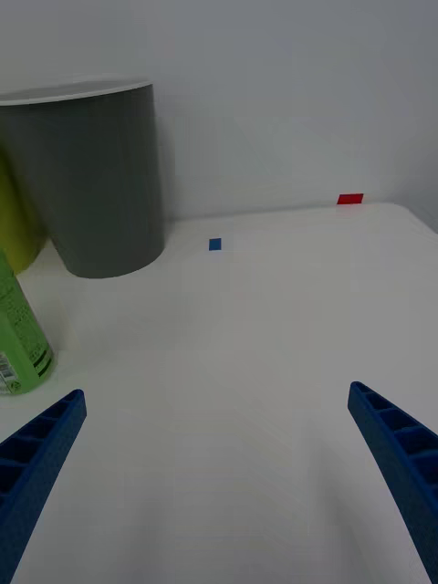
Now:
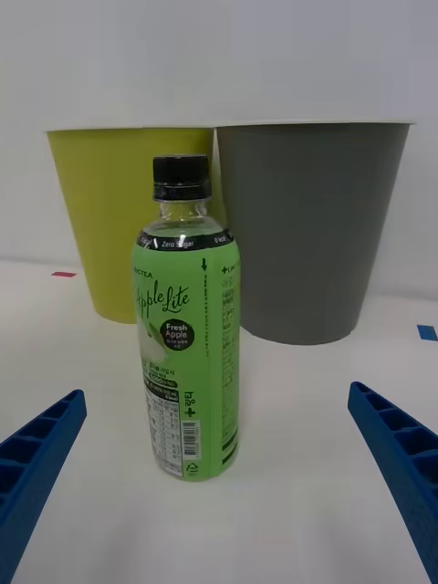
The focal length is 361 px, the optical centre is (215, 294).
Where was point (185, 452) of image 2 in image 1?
[4, 375]
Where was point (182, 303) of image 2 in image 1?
out of view
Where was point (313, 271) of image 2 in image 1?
[102, 218]
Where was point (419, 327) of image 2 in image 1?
[210, 240]
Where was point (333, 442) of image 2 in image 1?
[125, 341]
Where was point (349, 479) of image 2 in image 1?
[131, 362]
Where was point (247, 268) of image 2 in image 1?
[52, 224]
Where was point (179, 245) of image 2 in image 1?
out of view
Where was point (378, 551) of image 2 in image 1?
[138, 396]
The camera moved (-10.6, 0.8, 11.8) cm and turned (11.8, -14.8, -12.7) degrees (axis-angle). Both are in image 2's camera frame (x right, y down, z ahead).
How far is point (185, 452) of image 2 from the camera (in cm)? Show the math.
Match in image 1: (4, 375)
Lens distortion: small
Without the rotation = (4, 375) rotated by (-11.8, 14.8, 12.7) degrees = (88, 406)
Shift in x = 88 - 185 = -97 px
Pixels from centre = 88 - 215 = -127 px
Depth = (focal length * move right - pixels from centre * move ahead) / shift = (361 * (-10.6) - (-127) * 11.8) / (-97) = (-3826.6 - (-1498.6)) / (-97) = -2328 / (-97) = 24.0 cm
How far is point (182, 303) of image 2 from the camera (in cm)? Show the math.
Match in image 1: out of view, so can't triangulate
Depth: about 18.6 cm
